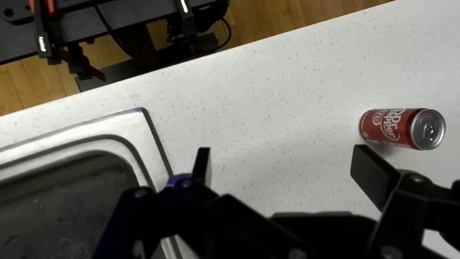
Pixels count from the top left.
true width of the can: 2.2 inches
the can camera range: 15.2 inches
